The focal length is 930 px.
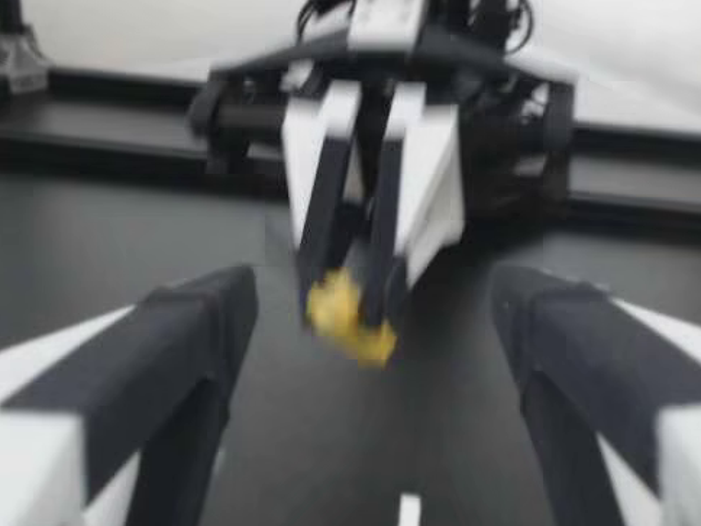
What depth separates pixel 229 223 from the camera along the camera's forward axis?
68.1 cm

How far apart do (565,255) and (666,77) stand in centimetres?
35.7

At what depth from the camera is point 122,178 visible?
0.74 m

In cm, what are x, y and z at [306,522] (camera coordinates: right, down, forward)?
(-2.0, 12.0, 43.1)

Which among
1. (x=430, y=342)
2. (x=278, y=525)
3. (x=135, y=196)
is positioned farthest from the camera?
(x=135, y=196)

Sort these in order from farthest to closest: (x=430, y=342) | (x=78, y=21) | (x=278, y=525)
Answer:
(x=78, y=21)
(x=430, y=342)
(x=278, y=525)

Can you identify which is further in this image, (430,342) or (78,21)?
(78,21)

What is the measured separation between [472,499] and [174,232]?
315 millimetres

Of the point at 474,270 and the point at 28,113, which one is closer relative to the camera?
the point at 474,270

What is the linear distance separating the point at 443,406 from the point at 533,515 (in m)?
0.09

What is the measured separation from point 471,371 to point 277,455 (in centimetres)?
13.3

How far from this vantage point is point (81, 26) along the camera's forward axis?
935 mm

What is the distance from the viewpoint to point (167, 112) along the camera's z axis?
87.0 centimetres

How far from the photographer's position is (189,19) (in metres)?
0.95

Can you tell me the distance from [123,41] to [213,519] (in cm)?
64.6

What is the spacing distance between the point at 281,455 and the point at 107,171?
36.3 cm

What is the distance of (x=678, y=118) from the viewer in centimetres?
93.4

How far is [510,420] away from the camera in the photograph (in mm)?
502

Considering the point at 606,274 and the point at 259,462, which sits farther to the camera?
the point at 606,274

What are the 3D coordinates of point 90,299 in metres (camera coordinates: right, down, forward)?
(-0.161, 0.022, 0.582)

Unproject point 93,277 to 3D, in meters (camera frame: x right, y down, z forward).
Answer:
(-0.166, 0.009, 0.607)

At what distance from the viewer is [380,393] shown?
0.52 metres

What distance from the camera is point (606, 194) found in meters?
0.73
